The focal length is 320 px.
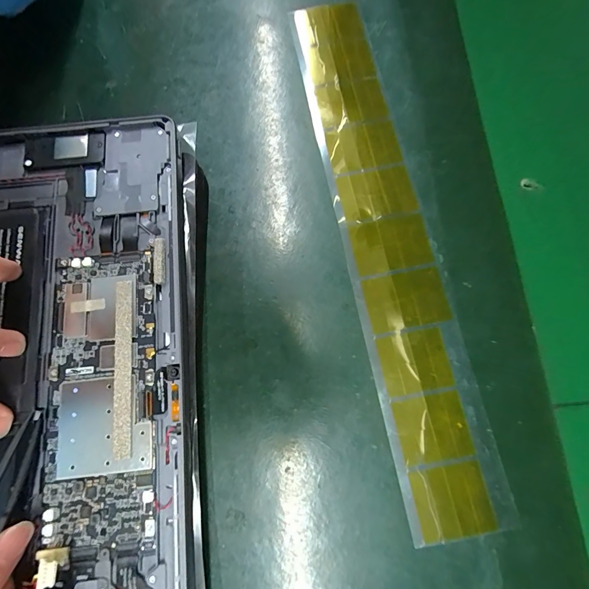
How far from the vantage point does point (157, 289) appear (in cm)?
14.8

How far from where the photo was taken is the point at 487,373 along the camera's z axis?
16.1 centimetres

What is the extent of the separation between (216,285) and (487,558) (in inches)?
7.18

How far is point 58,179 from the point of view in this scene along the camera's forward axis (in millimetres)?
162

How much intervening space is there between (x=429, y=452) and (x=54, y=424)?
16.9 centimetres

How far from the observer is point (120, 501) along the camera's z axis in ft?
0.42

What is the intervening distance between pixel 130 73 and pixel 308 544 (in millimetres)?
286

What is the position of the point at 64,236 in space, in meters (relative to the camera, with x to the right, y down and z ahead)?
(-0.111, -0.028, 0.154)

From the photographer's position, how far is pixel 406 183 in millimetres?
187

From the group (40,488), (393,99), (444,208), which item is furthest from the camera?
(393,99)

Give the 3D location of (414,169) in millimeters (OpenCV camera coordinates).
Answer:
(71, -74, 190)

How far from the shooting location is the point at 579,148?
70.9 centimetres

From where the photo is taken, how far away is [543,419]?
156mm

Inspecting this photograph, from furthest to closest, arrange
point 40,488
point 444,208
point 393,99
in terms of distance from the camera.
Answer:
1. point 393,99
2. point 444,208
3. point 40,488

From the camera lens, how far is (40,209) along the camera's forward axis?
0.516 ft

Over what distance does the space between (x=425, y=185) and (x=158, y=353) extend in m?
0.17

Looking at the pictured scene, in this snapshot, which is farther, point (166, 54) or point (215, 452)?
point (166, 54)

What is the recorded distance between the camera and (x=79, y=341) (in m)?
0.14

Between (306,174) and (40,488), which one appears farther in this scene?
(306,174)

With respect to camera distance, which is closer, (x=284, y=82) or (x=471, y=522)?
(x=471, y=522)

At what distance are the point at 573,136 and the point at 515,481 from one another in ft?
2.77

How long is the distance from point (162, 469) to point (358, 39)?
0.27 meters

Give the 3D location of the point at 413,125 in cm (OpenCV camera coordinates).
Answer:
(7.4, -10.4, 19.8)
